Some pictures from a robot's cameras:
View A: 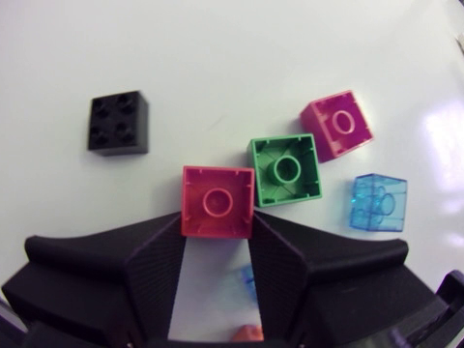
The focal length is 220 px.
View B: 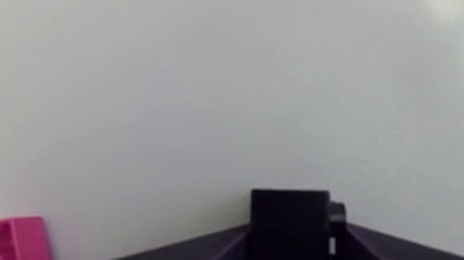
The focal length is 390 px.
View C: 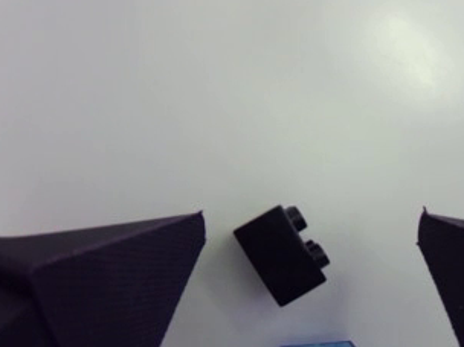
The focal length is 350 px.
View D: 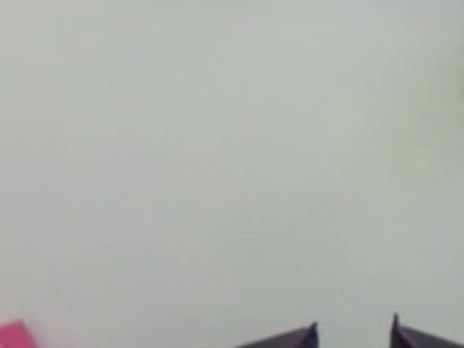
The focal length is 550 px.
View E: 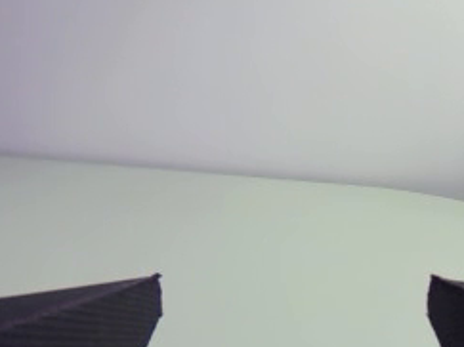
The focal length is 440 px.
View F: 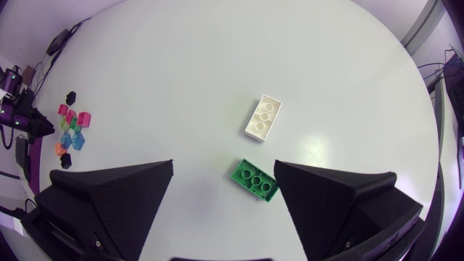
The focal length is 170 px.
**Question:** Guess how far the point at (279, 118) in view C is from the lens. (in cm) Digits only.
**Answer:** 15.1

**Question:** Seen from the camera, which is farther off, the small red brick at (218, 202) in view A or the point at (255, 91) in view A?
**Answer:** point at (255, 91) in view A

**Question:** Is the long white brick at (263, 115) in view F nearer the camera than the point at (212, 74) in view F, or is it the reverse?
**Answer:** long white brick at (263, 115) in view F

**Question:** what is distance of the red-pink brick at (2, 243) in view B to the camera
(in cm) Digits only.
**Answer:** 11.2

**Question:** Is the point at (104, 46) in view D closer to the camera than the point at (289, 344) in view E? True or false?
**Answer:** true

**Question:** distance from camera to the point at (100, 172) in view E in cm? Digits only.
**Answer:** 80.5

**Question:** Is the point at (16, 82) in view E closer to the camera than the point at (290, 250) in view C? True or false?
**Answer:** false

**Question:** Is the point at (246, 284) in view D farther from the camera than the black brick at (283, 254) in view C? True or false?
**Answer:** true

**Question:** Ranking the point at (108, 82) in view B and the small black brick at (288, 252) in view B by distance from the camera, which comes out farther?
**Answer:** point at (108, 82) in view B

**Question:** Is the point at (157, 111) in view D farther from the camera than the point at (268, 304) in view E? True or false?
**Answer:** false

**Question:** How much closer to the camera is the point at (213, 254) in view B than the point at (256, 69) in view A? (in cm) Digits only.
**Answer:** 4.6

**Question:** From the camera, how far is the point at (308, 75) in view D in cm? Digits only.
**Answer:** 15.6

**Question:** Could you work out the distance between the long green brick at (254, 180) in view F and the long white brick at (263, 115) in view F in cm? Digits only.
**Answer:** 9.1

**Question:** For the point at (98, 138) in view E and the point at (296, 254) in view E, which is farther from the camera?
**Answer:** point at (98, 138) in view E

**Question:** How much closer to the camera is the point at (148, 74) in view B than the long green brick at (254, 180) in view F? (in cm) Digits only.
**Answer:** 7.7

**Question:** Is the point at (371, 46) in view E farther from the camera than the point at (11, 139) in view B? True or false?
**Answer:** true

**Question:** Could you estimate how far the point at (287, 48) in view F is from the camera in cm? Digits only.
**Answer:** 28.9

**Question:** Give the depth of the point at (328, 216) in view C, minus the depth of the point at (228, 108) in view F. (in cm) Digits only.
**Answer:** -11.9

